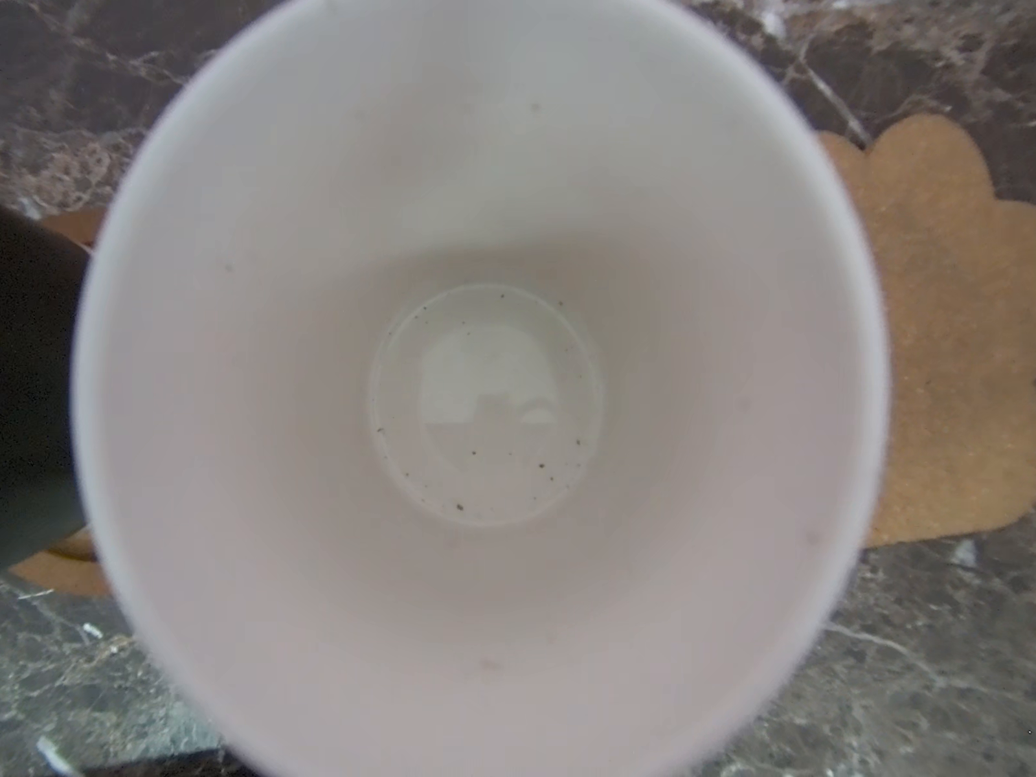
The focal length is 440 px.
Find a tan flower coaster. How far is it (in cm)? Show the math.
Position in the image: (965, 337)
Edges: (939, 115), (985, 530)
Apparent size = sqrt((985 - 939)**2 + (530 - 115)**2) = 418 px
Physical size ~ 12.1 cm
Distance = focal length * physical size / apparent size = 440 * 12.1 / 418 = 12.7 cm
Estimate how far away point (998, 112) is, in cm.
14.0
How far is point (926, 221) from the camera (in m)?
0.134
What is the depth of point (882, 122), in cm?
14.0
